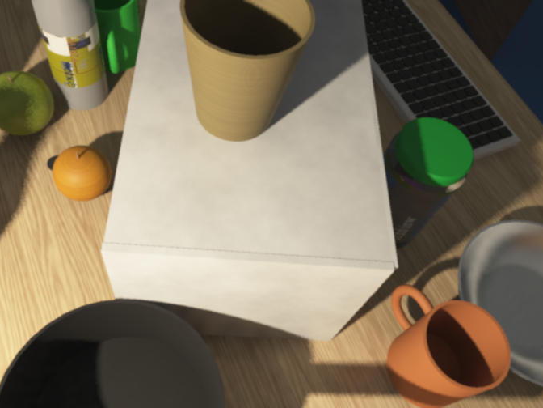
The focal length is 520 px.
<question>In the actual world, the mug at (452, 347) is how far from the cup at (237, 79)? (in inches)</question>
<answer>14.7 in</answer>
<question>Depth-wise, which is further back, the cup at (237, 79) or the keyboard at (428, 78)?</question>
<answer>the keyboard</answer>
<question>The mug at (452, 347) — depth? (in inches)</question>
<answer>21.3 in</answer>
<question>camera to the point at (284, 130) distance pls
(in inches)</question>
<answer>16.8 in</answer>
<question>How far back from the lens is the point at (359, 366)? (in inches)</question>
<answer>20.6 in</answer>
<question>Say the depth of the point at (417, 85). (in inches)</question>
<answer>28.1 in</answer>
<question>How far is the point at (27, 354) from me, looking through this camera? (in inches)</question>
<answer>15.7 in</answer>
